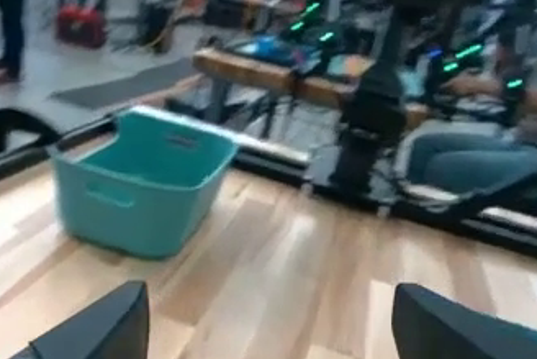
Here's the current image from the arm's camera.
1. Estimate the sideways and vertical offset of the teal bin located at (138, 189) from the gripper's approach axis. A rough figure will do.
10 centimetres to the left, 8 centimetres down.
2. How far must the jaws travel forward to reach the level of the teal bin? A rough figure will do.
34 centimetres.
